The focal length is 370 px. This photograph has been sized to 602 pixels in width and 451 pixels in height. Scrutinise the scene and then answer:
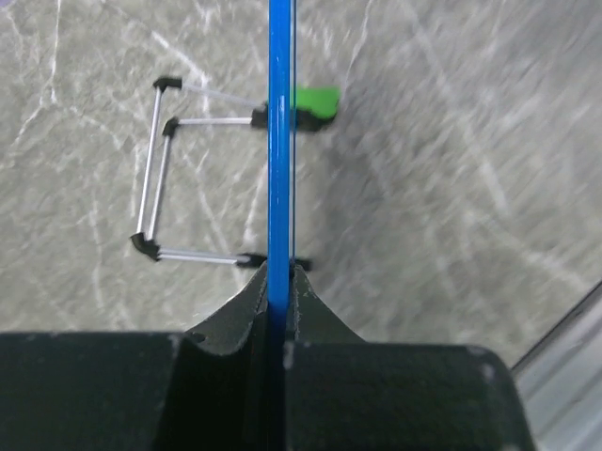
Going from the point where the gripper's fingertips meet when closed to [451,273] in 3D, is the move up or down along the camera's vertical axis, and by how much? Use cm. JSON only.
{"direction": "down", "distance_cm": 2.8}

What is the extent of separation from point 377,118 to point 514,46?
0.176 metres

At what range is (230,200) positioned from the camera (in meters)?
0.393

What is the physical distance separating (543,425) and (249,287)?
0.359 m

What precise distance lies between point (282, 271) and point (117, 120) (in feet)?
1.315

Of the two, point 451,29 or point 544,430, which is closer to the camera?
point 544,430

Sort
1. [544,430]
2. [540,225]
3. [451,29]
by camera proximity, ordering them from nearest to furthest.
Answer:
[544,430]
[540,225]
[451,29]

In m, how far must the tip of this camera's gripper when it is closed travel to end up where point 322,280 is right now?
0.226

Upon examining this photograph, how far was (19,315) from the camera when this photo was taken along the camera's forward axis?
0.384 metres

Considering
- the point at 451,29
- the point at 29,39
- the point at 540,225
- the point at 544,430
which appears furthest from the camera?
the point at 29,39

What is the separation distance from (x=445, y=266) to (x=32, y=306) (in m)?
0.431

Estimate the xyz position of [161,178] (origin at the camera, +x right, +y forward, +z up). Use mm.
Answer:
(-152, 403, 54)

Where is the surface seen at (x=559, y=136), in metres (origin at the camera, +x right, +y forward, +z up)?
(0.273, 0.383, 0.096)

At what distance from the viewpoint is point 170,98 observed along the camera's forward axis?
422 mm

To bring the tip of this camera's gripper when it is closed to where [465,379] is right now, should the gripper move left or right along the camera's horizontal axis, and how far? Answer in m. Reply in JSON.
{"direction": "right", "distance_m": 0.021}

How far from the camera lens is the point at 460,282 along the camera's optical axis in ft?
1.186

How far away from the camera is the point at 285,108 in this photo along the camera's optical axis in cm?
9.9

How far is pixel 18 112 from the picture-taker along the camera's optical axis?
432 mm

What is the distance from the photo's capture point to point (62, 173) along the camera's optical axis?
0.413 meters

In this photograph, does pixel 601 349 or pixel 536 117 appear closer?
pixel 601 349

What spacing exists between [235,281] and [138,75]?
27.1 centimetres

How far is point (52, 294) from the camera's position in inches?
15.22

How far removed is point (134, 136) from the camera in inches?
16.37

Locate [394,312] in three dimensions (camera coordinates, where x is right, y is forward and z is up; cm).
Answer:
(9.3, 36.0, -8.3)

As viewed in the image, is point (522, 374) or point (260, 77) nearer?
point (522, 374)

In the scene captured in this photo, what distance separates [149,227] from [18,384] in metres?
0.387

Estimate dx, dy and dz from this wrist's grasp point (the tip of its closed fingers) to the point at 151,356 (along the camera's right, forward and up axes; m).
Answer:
(-0.008, -0.116, 0.006)
